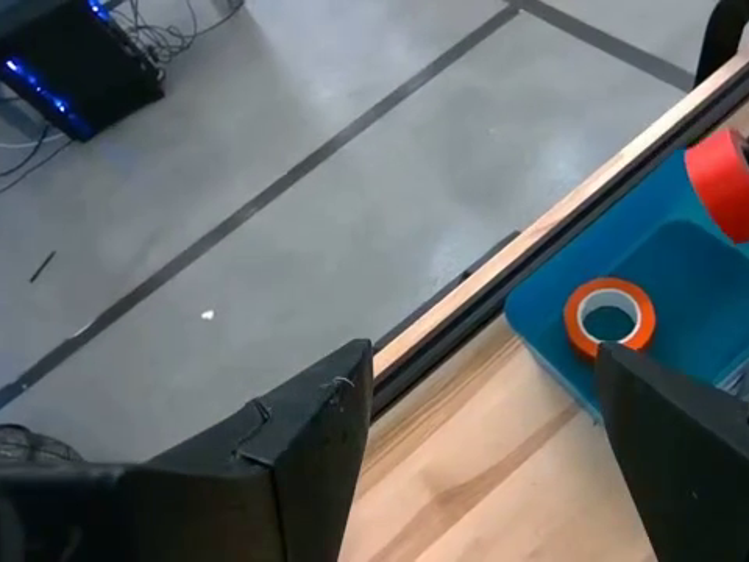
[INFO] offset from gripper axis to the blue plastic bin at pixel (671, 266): 6.5 inches right, 2.4 inches down.
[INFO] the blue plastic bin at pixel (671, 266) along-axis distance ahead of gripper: 10.6 inches.
